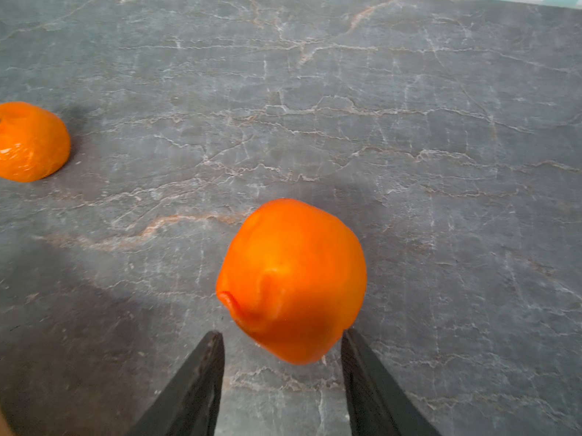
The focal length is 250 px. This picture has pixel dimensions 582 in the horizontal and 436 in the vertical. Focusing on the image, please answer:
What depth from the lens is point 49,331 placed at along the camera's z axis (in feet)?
0.547

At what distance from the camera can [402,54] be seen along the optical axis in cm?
22.8

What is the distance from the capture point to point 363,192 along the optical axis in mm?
187

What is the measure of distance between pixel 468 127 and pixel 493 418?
18.2 cm

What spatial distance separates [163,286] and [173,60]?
0.213m

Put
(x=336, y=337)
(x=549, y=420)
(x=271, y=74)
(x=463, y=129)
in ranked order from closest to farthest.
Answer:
1. (x=336, y=337)
2. (x=549, y=420)
3. (x=463, y=129)
4. (x=271, y=74)

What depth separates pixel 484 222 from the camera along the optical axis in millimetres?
175

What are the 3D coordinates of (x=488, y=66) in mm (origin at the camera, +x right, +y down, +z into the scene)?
(173, -125, 217)

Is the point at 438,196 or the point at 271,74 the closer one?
the point at 438,196

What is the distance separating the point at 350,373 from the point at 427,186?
14.6cm

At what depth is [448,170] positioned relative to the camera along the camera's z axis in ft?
0.619

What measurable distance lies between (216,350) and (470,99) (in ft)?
0.833

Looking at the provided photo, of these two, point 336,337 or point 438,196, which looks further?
point 438,196

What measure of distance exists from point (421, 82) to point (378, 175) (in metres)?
0.098

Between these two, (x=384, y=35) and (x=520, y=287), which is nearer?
(x=520, y=287)

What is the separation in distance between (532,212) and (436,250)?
0.237 feet

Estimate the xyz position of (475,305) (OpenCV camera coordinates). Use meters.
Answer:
(0.114, 0.051, 0.159)

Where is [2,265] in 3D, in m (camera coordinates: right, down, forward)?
(-0.224, 0.034, 0.184)

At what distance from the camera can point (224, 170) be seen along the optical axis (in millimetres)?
199

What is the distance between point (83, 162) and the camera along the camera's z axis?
0.210 metres

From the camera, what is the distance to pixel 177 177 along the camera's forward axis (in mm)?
200

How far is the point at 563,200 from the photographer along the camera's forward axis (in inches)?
6.96

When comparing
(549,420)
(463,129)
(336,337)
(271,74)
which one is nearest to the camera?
(336,337)
